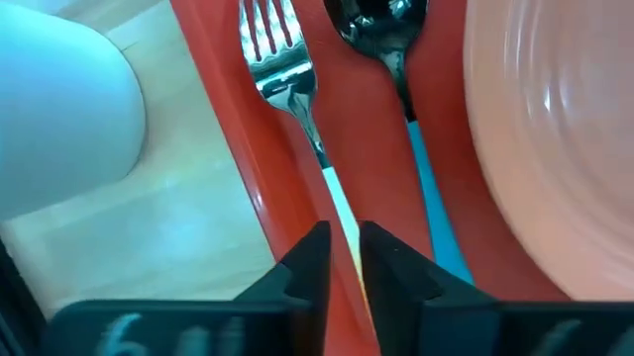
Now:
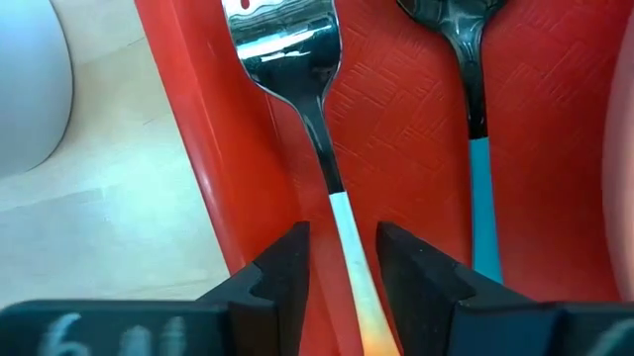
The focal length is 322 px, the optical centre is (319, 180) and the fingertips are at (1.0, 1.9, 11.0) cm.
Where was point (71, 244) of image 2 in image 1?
[147, 230]
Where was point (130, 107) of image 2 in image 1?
[186, 129]
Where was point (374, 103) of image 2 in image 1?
[343, 112]
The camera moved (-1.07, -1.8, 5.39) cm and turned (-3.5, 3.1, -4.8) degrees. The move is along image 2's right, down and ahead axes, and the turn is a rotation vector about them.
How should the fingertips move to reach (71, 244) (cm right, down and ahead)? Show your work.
Match in image 1: (147, 230)
Lens distortion: small
With the camera's turn undone = (147, 230) rotated by (3.5, -3.1, 4.8) degrees = (122, 196)
Parallax in x = 122 - 71 = 51 px
Pixels from centre = 122 - 319 = -197 px
Depth = (focal length · move right - pixels from centre · move ahead) / parallax = (322 · (-1.07) - (-197) · 5.39) / 51 = (-344.54 - (-1061.83)) / 51 = 717.29 / 51 = 14.1 cm
Right of the camera = (x - centre x) · depth / focal length = (71 - 319) · 14.1 / 322 = -10.9 cm
Down from the camera = (y - centre y) · depth / focal length = (244 - 180) · 14.1 / 322 = 2.8 cm
From the fingertips = (right, down, depth) - fingertips = (-10.9, 2.8, 14.1) - (1.0, 1.9, 11.0) = (-11.9, 0.9, 3.1) cm
Between the fingers? no
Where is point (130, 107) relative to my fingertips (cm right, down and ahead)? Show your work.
Match in image 1: (186, 129)
Lens distortion: small
With the camera's turn undone = (186, 129) rotated by (3.5, -3.1, 4.8) degrees = (169, 95)
Parallax in x = 169 - 130 = 39 px
Pixels from centre = 169 - 319 = -150 px
Depth = (focal length · move right - pixels from centre · move ahead) / parallax = (322 · (-1.07) - (-150) · 5.39) / 39 = (-344.54 - (-808.5)) / 39 = 463.96 / 39 = 11.9 cm
Right of the camera ≈ -7.1 cm
Down from the camera ≈ -2.8 cm
From the fingertips = (right, down, depth) - fingertips = (-7.1, -2.8, 11.9) - (1.0, 1.9, 11.0) = (-8.1, -4.7, 0.9) cm
Between the fingers? no
